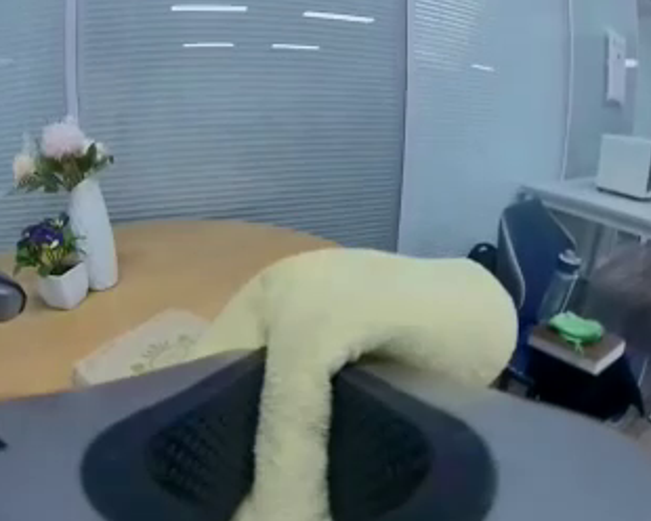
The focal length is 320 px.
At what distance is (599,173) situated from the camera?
4.262 ft

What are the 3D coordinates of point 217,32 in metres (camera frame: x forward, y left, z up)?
(0.734, 0.314, 0.653)

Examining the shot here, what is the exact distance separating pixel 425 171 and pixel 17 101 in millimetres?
1411

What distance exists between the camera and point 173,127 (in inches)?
31.78

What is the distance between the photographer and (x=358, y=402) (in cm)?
9.0

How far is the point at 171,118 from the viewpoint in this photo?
2.608ft

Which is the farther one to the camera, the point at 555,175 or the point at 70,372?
the point at 555,175

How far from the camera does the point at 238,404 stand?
9.2cm

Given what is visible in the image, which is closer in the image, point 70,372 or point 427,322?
point 427,322

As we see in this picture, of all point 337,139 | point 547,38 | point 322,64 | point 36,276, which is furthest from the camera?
point 547,38

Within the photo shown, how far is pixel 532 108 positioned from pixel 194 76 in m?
1.529

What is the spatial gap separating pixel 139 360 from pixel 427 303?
0.334 metres

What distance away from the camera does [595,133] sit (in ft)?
5.240

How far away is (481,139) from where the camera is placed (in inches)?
48.90

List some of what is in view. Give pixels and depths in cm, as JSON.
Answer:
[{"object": "cloth", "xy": [349, 345], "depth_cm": 9.8}]

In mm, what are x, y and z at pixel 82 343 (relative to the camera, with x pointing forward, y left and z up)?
(385, 338, -132)

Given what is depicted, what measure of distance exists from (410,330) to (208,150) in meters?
0.930

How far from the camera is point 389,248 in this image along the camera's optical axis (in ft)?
4.173
